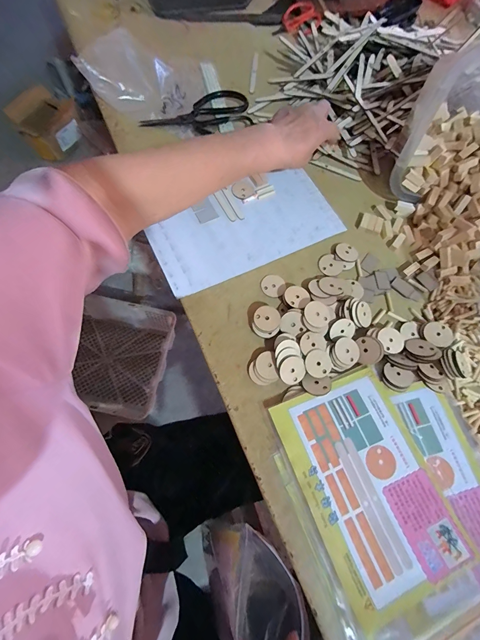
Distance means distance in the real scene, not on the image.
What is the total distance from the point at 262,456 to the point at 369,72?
63.3 cm

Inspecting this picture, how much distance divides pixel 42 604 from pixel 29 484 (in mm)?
88

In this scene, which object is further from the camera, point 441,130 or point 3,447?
point 441,130

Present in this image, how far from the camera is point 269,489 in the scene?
317 mm

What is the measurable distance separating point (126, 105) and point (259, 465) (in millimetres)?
605

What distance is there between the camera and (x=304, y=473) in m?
0.309

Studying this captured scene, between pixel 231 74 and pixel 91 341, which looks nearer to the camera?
pixel 231 74

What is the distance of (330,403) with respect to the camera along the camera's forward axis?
0.340 m

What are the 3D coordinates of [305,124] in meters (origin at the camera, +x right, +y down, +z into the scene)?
(0.087, -0.258, 0.385)

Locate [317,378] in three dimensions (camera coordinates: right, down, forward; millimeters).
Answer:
(94, 70, 353)

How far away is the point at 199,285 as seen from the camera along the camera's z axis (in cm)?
39.6

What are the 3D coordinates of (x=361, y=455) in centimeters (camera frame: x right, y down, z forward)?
(13.3, 14.8, 31.9)

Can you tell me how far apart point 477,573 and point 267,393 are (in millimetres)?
258

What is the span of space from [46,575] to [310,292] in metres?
0.372

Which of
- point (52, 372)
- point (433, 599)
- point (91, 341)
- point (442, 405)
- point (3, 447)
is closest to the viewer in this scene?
point (3, 447)

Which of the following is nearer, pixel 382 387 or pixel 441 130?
pixel 382 387

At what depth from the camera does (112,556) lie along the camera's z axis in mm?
274

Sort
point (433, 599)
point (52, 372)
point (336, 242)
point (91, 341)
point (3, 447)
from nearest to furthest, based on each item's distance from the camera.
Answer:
point (3, 447), point (52, 372), point (433, 599), point (336, 242), point (91, 341)

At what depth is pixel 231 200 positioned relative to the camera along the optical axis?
0.452 metres

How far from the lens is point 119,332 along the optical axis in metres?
1.122

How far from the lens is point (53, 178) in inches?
9.03

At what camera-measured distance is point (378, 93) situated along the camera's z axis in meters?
0.489

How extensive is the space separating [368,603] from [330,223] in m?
0.447
